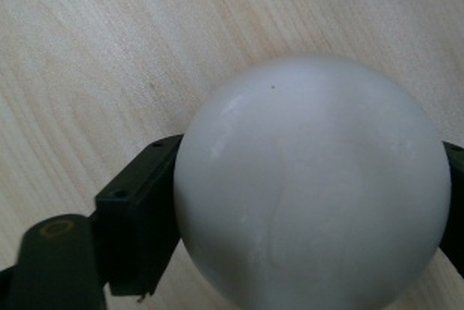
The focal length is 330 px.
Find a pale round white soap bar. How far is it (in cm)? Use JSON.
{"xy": [312, 172], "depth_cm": 6.6}
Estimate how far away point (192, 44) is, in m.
0.10
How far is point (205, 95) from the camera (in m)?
0.10
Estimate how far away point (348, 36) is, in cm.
10.2
